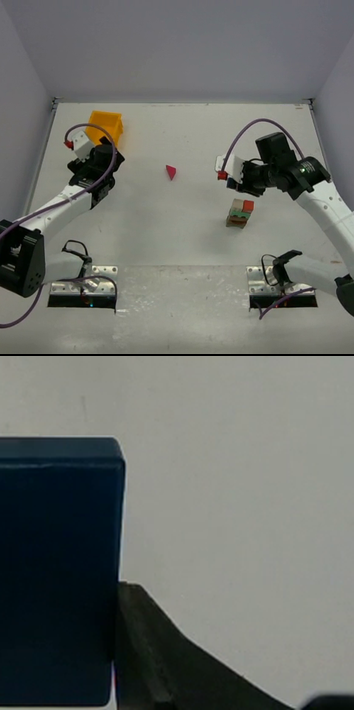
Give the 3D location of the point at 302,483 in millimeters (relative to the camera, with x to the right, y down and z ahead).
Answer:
(77, -31, 436)

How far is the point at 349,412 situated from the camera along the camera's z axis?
437 millimetres

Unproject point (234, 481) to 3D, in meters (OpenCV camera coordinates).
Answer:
(0.033, -0.031, 0.413)

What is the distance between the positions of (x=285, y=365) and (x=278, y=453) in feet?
0.17

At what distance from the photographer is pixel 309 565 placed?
456mm

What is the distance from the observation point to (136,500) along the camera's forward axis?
386 mm

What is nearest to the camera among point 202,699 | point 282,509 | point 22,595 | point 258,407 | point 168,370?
point 202,699

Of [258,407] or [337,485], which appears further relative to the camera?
[337,485]

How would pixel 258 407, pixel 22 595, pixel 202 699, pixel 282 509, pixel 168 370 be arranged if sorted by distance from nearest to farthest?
1. pixel 202 699
2. pixel 22 595
3. pixel 168 370
4. pixel 258 407
5. pixel 282 509

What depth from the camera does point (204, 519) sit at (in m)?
0.41

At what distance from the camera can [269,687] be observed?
471 millimetres

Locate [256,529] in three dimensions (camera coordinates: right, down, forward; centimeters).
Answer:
(4.8, -0.2, 43.0)

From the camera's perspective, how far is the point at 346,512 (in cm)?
45.8

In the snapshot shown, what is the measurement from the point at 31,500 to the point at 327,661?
0.40 meters

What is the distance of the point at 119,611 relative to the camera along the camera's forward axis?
13.7cm

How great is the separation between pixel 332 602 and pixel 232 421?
151mm

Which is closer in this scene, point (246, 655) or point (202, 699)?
point (202, 699)

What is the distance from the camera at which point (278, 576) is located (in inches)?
17.63

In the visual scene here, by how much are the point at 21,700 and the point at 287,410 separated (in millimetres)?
310

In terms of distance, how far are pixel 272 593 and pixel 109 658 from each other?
1.032 feet

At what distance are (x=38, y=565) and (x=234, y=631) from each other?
0.33 meters

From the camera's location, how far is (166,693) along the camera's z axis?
3.47 inches
